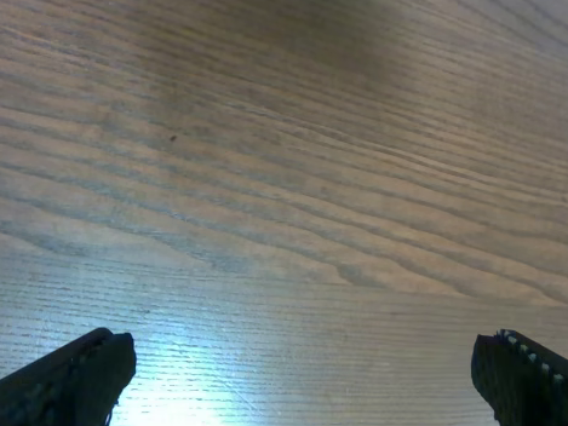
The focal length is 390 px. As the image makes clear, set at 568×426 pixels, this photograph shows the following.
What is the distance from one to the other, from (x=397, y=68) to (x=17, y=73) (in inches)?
8.38

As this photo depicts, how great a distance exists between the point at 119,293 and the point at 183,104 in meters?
0.111

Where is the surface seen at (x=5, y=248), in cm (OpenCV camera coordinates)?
(-14.2, 1.8, 20.7)

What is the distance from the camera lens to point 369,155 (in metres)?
0.252

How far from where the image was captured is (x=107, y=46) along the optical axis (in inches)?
8.24

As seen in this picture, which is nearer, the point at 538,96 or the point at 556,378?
the point at 556,378

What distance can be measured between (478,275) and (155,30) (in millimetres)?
266

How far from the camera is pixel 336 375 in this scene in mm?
261

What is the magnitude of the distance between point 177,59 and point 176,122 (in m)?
0.034

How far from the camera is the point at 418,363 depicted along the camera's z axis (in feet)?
0.908

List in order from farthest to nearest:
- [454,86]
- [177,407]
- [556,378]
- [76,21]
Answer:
[454,86] → [177,407] → [76,21] → [556,378]

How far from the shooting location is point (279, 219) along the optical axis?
0.241 meters

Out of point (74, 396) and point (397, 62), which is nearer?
point (74, 396)

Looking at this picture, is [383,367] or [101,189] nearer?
[101,189]

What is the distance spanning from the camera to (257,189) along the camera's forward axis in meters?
0.236

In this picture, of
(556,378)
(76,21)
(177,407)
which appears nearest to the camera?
(556,378)

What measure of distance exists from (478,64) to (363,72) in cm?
8.9

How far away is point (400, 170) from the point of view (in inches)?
10.17

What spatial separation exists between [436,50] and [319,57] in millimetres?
84

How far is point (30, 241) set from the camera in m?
0.210

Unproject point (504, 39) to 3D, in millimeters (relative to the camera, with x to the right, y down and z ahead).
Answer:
(156, -123, 269)

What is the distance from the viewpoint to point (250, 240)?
238 millimetres

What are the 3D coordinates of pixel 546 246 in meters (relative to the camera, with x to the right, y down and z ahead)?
(0.207, 0.026, 0.296)
